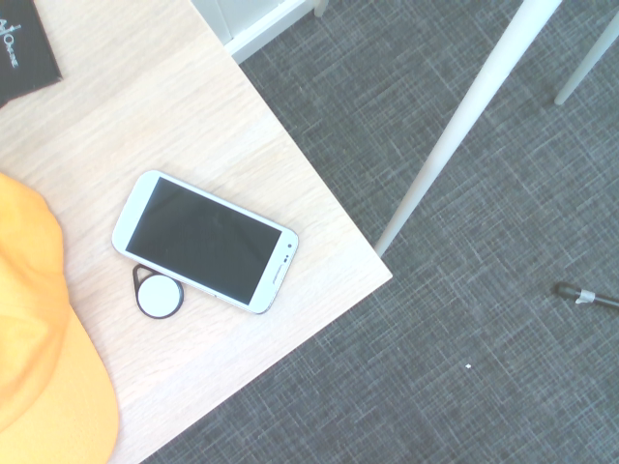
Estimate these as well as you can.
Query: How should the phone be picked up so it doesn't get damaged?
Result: Grip it gently by its long side edges and avoid pressing on the screen.
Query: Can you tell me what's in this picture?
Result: A white smartphone, a small round tag, part of a yellow-orange cap and a dark item with light lettering lie on a pale wood-look tabletop above a dark grey carpet.
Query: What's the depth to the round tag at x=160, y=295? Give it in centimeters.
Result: Around 43.5 centimeters.
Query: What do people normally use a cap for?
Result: It's worn on the head, often to shade the face and eyes from the sun.
